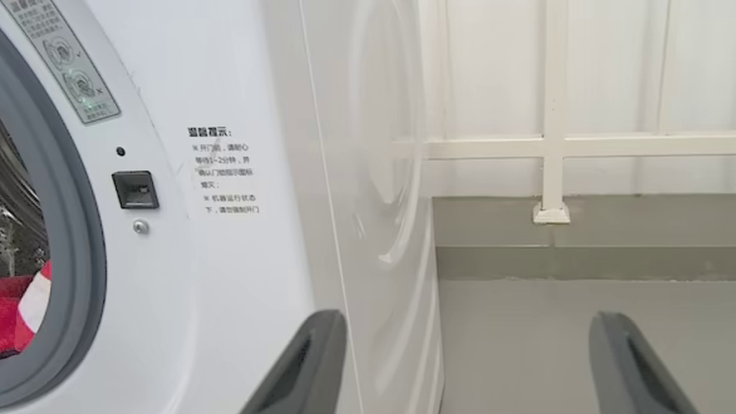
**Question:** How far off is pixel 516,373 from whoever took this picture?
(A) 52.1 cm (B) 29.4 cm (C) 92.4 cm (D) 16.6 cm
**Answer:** (C)

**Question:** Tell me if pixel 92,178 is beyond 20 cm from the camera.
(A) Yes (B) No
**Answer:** (A)

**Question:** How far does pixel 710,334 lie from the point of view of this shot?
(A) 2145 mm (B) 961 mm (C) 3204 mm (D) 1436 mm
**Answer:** (B)

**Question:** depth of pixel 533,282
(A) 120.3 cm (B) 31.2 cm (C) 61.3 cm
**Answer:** (A)

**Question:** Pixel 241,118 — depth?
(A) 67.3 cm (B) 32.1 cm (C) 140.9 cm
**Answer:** (B)

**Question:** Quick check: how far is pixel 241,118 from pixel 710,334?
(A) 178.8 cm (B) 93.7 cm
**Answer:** (B)

